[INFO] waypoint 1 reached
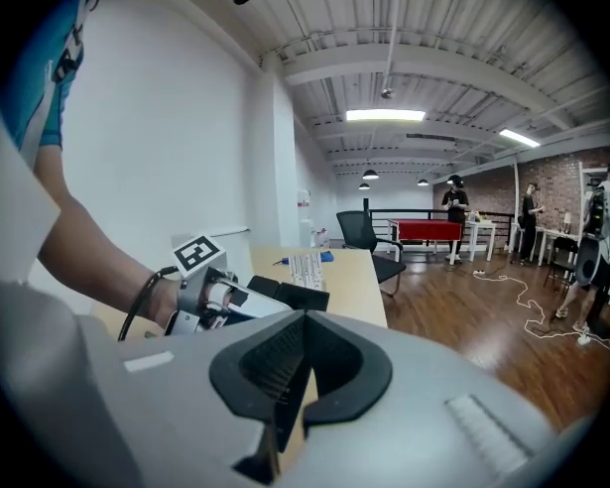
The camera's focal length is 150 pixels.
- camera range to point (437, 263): 7 ft.
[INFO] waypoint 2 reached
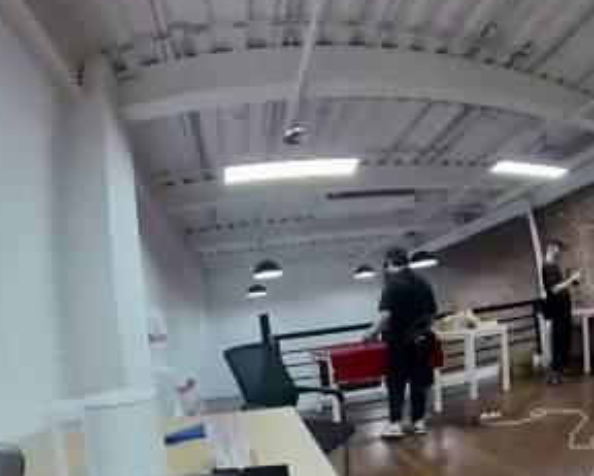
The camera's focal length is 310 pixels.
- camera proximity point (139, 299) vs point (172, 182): Point (139, 299).
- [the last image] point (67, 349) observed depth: 4 ft.
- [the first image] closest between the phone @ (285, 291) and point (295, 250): The phone @ (285, 291).
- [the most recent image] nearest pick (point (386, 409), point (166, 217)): Point (386, 409).
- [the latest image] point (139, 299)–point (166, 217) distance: 8 ft.
